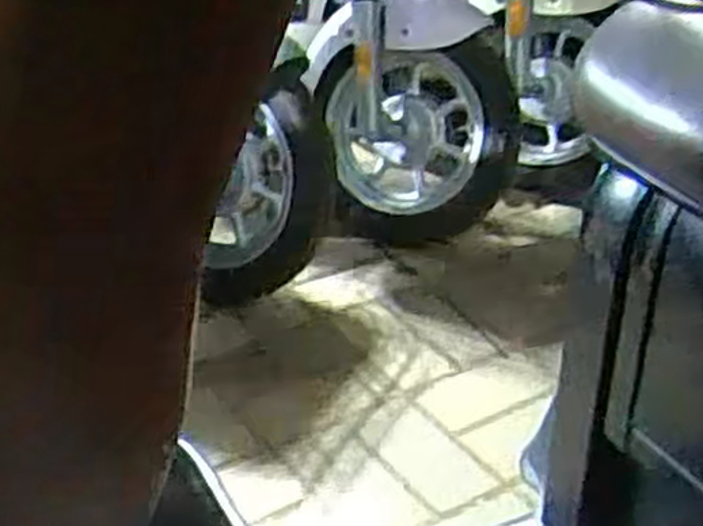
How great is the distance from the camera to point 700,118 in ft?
1.73

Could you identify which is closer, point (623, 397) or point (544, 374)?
point (623, 397)

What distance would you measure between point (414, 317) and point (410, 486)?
31.1cm

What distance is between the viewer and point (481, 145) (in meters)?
1.55

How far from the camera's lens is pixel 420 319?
141.5 cm

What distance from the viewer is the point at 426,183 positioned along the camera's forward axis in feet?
5.14

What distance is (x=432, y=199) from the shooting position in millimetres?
1559

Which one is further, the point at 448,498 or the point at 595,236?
the point at 448,498

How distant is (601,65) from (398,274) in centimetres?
92.4

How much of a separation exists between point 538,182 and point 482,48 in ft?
0.80

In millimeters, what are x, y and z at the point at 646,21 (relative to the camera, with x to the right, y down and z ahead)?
(164, -135, 569)

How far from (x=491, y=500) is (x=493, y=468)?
4.9 centimetres

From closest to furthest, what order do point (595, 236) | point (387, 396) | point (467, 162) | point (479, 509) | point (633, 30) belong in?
point (633, 30) → point (595, 236) → point (479, 509) → point (387, 396) → point (467, 162)

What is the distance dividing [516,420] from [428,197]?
0.43 metres

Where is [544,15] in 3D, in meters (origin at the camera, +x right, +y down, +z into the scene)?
(0.329, -0.422, 1.732)

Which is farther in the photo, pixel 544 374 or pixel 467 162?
pixel 467 162

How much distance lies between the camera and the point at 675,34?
56.7 centimetres

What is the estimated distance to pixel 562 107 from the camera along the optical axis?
172.6cm

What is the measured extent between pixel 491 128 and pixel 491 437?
54.1 centimetres

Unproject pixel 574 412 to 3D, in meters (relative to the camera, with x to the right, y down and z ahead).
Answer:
(0.149, 0.100, 0.690)

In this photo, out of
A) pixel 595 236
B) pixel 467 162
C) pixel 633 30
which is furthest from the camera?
pixel 467 162

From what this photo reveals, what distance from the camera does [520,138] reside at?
5.690 ft

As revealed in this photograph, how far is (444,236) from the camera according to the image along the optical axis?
1.53m
